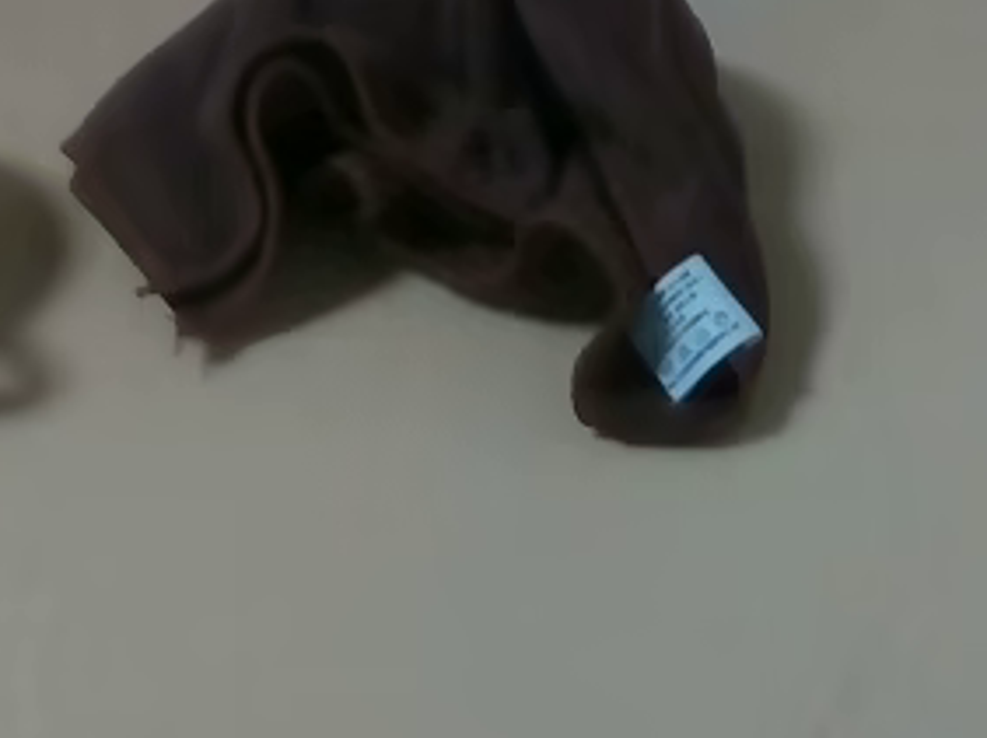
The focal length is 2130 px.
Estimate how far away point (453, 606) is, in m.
0.48
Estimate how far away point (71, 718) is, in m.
0.46
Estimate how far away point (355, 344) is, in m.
0.53
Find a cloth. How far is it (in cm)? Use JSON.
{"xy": [442, 134], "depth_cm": 52.3}
